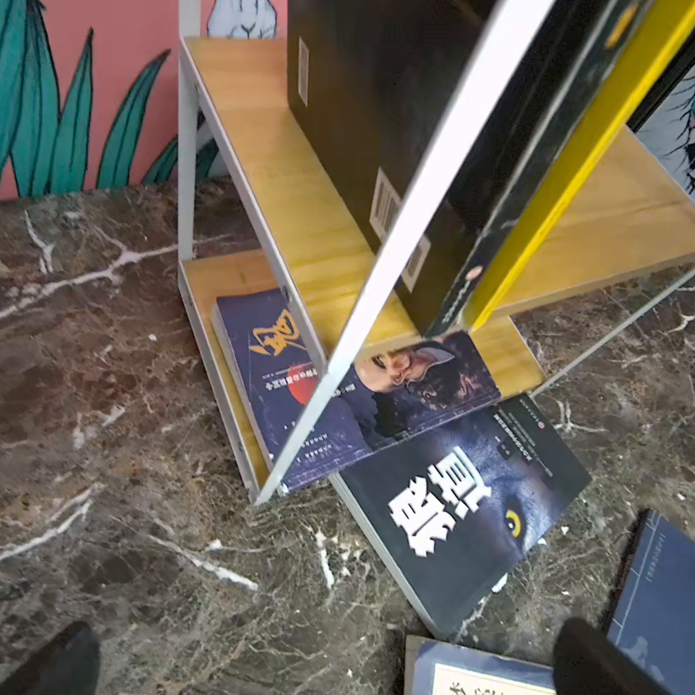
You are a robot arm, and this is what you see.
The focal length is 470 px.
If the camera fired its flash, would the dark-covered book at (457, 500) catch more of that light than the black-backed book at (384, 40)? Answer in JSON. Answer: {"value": "no"}
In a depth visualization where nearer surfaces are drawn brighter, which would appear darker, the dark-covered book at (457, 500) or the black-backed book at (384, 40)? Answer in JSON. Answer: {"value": "the dark-covered book"}
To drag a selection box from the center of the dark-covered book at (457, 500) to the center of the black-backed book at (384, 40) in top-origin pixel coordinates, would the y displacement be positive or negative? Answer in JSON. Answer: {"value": "negative"}
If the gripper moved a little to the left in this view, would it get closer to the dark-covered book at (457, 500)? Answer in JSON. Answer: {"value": "no"}
